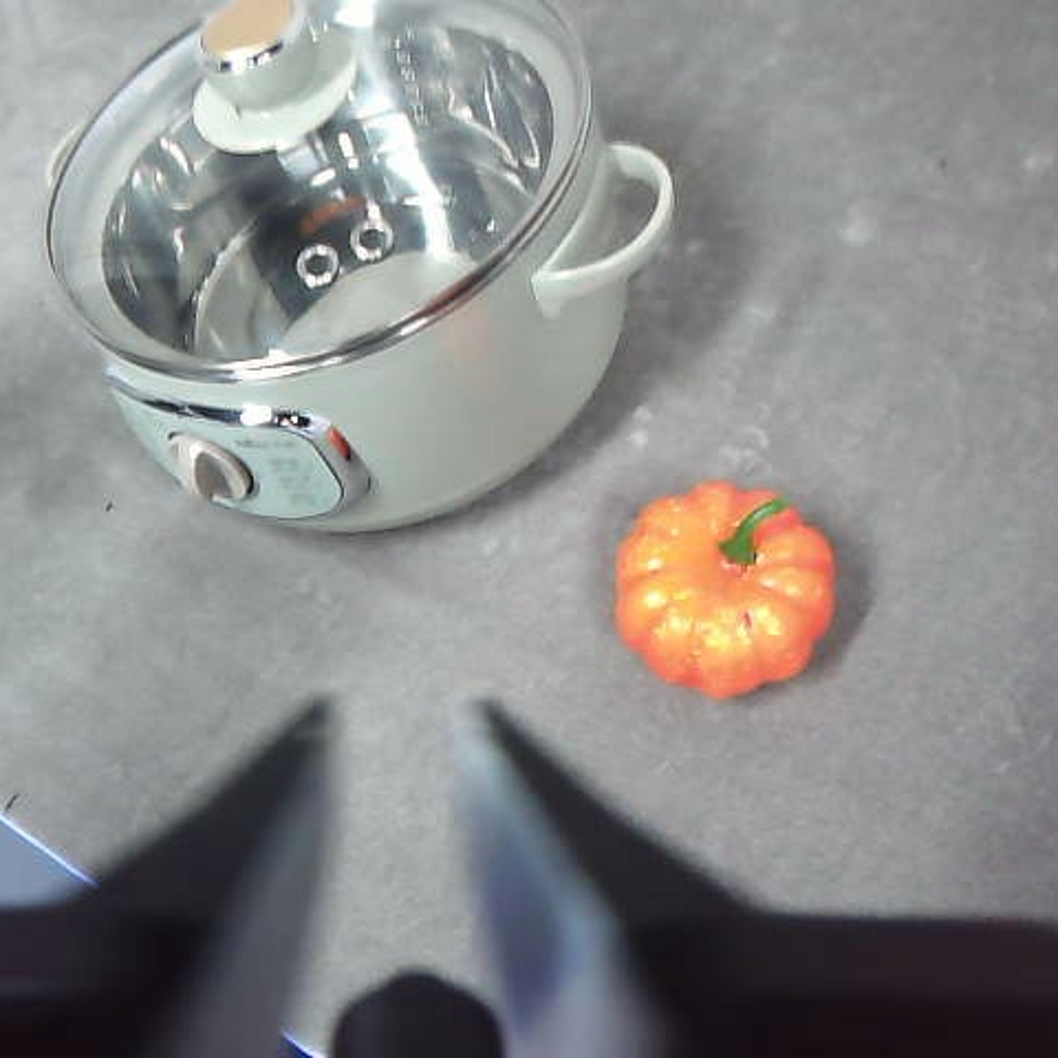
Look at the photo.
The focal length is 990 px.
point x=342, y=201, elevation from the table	5.7 cm
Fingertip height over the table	27.0 cm
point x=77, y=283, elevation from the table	12.4 cm
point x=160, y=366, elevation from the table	13.2 cm
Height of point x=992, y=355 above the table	0.0 cm
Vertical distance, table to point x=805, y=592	4.5 cm
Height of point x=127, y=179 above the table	11.6 cm
